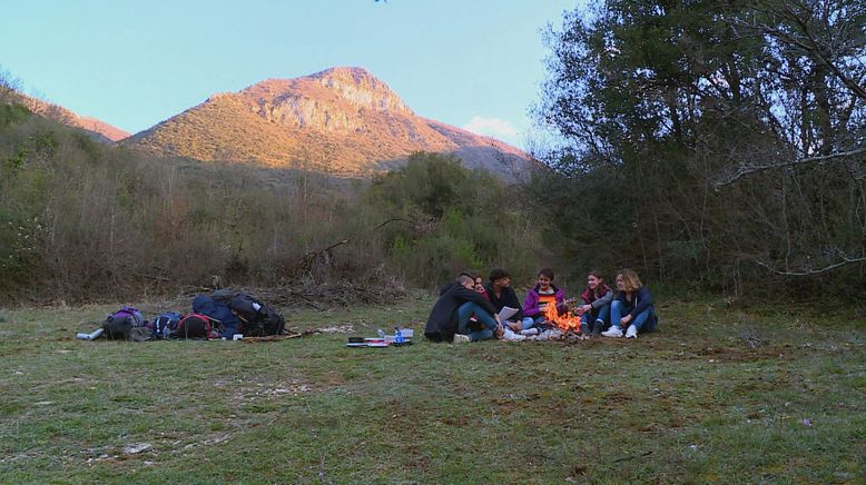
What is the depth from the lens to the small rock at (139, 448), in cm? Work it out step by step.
Edge pixels: (123, 452), (152, 445)
Real size across the line of sight ≈ 17.7 cm
Size in pixels = √((152 − 123)² + (452 − 445)²) = 30 px
Focal length ≈ 660 px
Distance = focal length × real size ÷ size in pixels = 660 × 17.7 ÷ 30 = 389.4 cm
